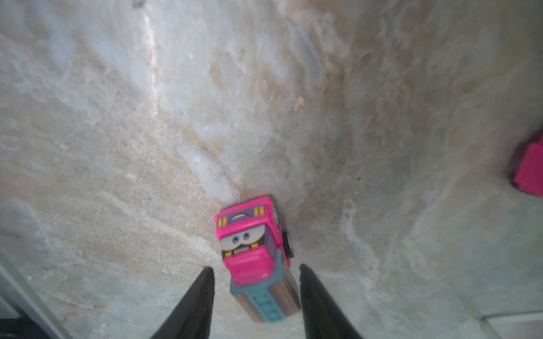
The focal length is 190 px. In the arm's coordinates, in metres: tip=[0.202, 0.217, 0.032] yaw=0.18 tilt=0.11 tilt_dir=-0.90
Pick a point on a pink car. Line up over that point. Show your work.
Pink car: pixel (251, 237)
Where the gripper would land: (254, 277)
Error right in the picture ≈ -0.001 m
Error up in the picture ≈ 0.027 m
Picture right, in the arm's axes = (cos(yaw), sin(yaw)) = (cos(0.18), sin(0.18)) = (0.984, 0.179)
Picture up, in the arm's axes = (-sin(yaw), cos(yaw)) = (-0.179, 0.984)
Move = error right * picture right + error up * picture up = -0.001 * (0.984, 0.179) + 0.027 * (-0.179, 0.984) = (-0.006, 0.026) m
New position = tip + move = (0.202, 0.217) + (-0.006, 0.026) = (0.196, 0.243) m
Distance to move = sqrt((-0.006)^2 + 0.026^2) = 0.027 m
Lined up already (within 0.02 m)? 0.027 >= 0.02, so no
